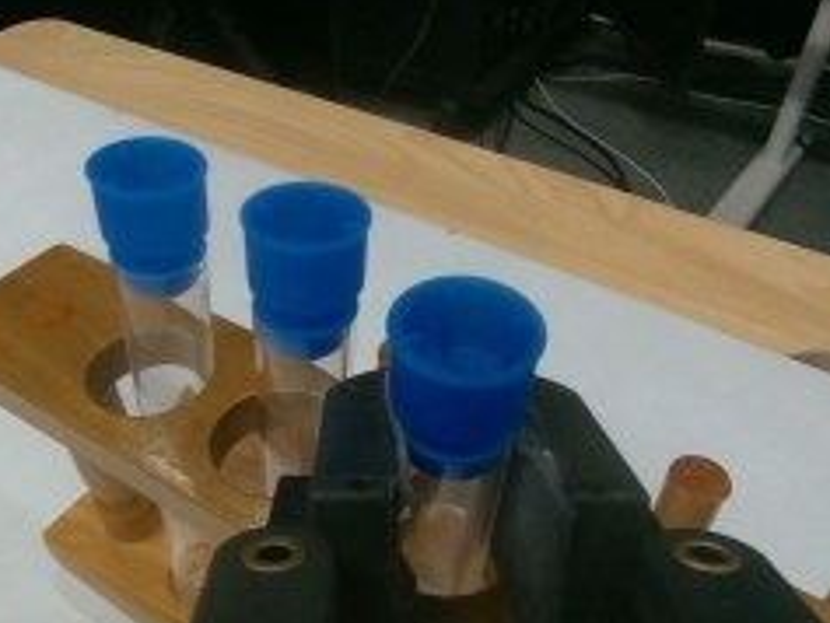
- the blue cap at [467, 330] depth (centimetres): 7
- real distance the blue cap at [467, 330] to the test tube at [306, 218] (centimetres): 4
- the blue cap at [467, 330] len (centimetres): 2
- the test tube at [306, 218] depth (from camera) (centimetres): 10
